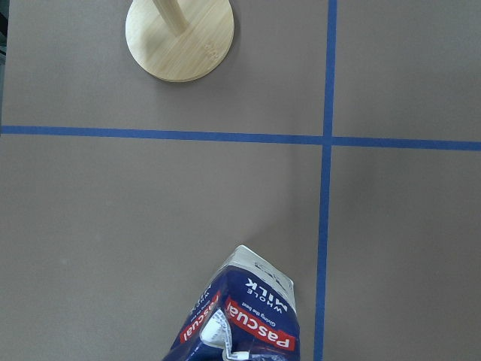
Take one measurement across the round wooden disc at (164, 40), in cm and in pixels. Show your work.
Real size: about 12.1 cm
Opposite edges: (127, 40), (231, 40)
Size in pixels = 231 - 127 = 104 px
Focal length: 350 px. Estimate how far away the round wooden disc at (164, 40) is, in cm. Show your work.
Distance from the camera = focal length * real size / size in pixels = 350 * 12.1 / 104 = 40.7 cm
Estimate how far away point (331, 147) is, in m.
0.394
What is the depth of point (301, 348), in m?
0.389
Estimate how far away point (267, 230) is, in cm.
39.6
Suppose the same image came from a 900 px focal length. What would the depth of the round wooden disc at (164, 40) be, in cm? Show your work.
Distance from the camera = focal length * real size / size in pixels = 900 * 12.1 / 104 = 104.7 cm
